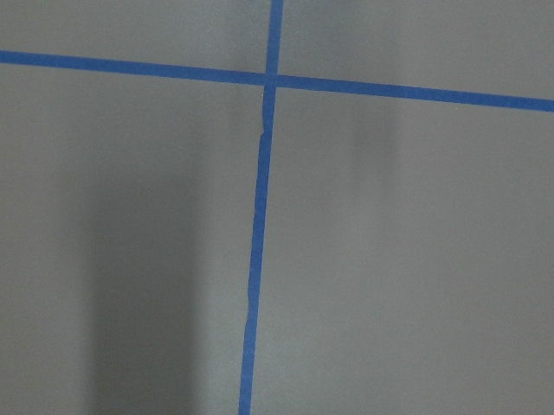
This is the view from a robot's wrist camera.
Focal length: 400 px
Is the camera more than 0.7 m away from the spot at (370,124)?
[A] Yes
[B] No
B
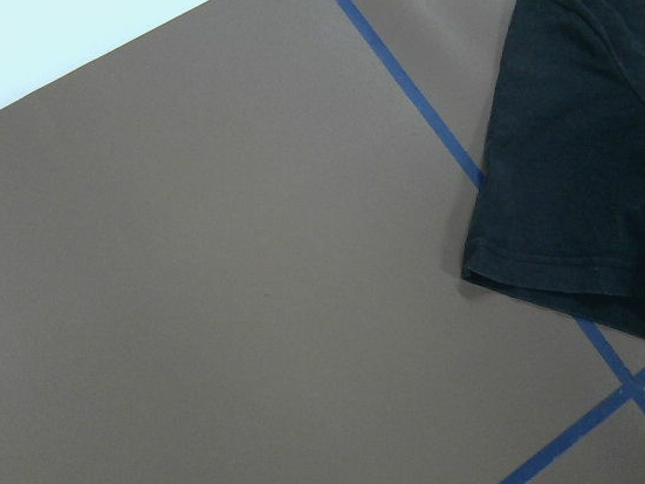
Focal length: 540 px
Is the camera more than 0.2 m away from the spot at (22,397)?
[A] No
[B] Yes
B
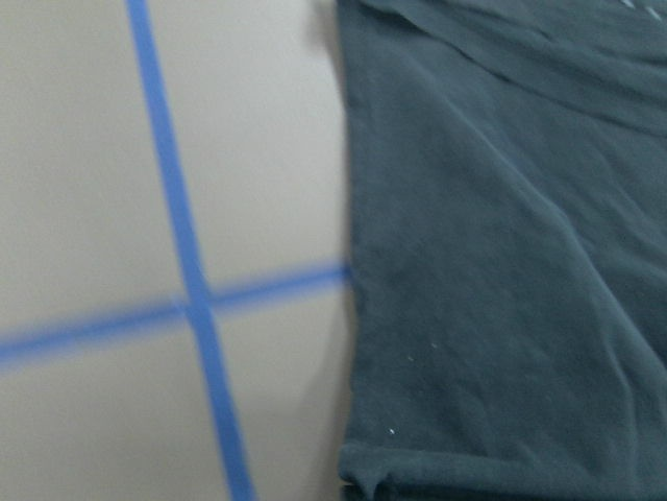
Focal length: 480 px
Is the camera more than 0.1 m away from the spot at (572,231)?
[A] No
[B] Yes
B
